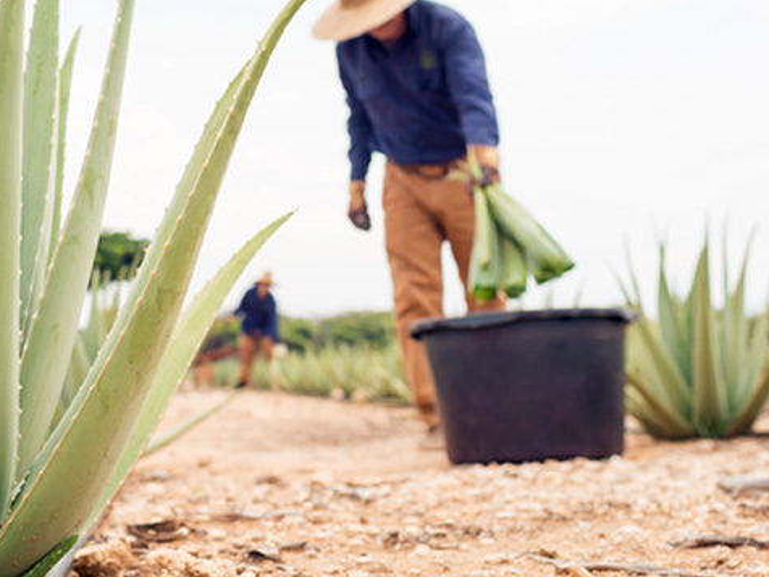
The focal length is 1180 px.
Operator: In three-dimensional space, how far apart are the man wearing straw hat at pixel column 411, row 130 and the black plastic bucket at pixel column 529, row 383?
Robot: approx. 1.19 m
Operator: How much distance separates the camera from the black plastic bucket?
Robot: approx. 3.12 m
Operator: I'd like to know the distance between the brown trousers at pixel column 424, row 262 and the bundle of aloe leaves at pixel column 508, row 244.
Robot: approx. 0.83 m
